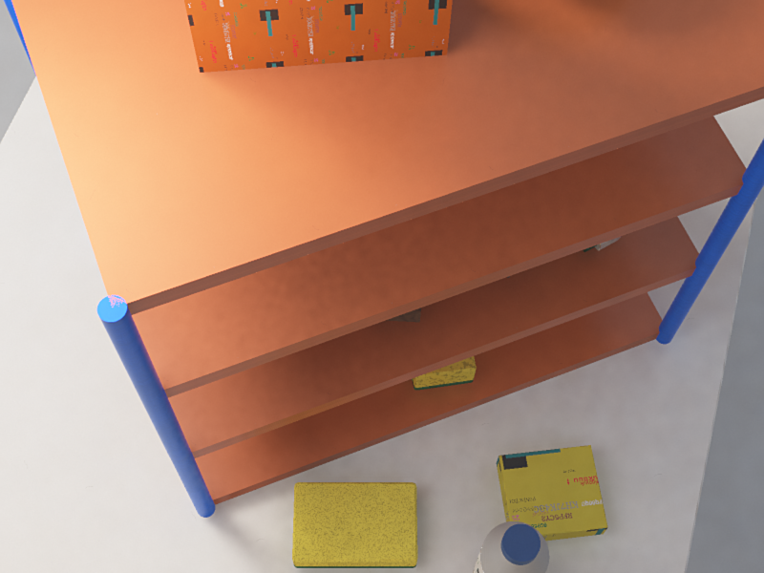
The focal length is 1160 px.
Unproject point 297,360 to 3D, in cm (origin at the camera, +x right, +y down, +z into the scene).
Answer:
(-6.9, 6.1, 95.7)

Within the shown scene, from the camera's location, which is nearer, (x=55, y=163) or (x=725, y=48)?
(x=725, y=48)

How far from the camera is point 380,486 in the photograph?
1042mm

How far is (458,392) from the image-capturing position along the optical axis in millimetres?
1095

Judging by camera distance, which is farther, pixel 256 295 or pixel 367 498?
pixel 367 498

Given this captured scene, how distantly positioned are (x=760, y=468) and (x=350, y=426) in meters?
1.094

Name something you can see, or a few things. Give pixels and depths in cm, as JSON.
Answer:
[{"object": "bottle", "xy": [513, 550], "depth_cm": 91.1}]

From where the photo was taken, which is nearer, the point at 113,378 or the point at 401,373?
the point at 401,373

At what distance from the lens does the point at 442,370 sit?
1.067 meters

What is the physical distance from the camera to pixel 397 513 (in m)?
1.032

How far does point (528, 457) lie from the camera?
41.65 inches

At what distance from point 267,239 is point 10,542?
51.2 centimetres

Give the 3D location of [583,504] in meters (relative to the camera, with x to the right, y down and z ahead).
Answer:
(0.180, 0.195, 1.040)

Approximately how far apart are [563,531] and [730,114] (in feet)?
1.671

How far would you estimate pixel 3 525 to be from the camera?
3.448 ft

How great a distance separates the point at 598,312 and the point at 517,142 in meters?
0.444

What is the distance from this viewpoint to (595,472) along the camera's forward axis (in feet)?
3.454

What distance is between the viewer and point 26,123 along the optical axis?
4.067 feet
